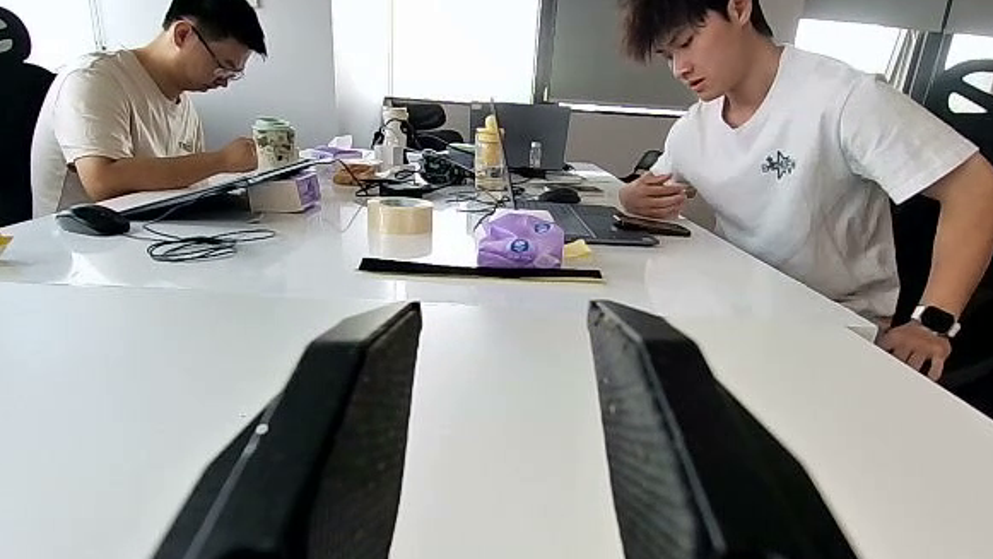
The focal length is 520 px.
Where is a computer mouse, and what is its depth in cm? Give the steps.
Pixel: (91, 219)
Edges: (57, 219), (127, 219)
Apparent size = 127 − 57 = 70 px
Real size ≈ 9.7 cm
Depth = focal length × real size / apparent size = 520 × 9.7 / 70 = 72.1 cm
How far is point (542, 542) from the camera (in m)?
0.27
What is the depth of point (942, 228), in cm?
77.5
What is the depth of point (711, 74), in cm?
85.7
